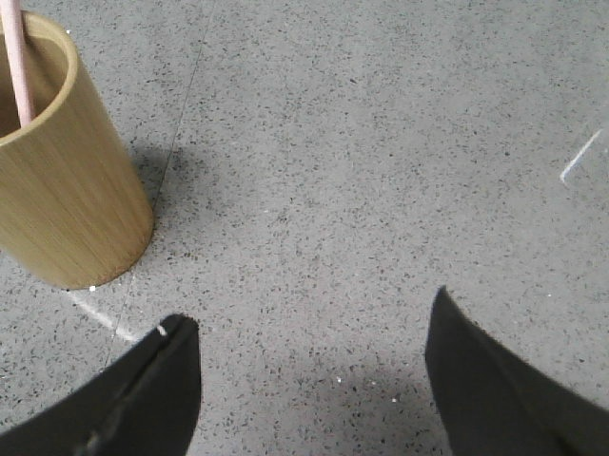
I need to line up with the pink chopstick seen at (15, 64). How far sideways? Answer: Probably 130 millimetres to the left.
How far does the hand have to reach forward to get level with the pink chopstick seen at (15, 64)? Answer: Roughly 120 millimetres.
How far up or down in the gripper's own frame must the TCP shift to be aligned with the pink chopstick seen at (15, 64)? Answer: Move the gripper 61 millimetres up.
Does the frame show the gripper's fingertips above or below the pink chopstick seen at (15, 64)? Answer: The gripper's fingertips appear below the pink chopstick seen at (15, 64) in the frame.
